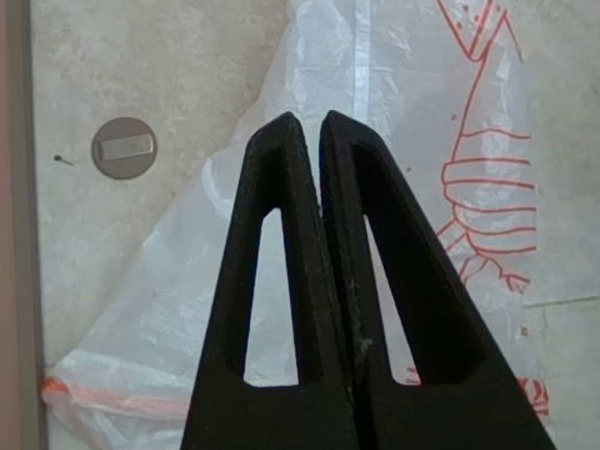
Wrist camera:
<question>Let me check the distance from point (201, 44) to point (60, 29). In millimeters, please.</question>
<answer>134 mm</answer>
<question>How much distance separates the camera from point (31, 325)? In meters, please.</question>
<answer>0.636 m</answer>
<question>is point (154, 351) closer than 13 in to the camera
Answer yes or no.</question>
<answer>no</answer>
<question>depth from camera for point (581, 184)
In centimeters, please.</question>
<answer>72.8 cm</answer>
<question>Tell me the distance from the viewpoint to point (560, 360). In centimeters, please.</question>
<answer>68.6 cm</answer>
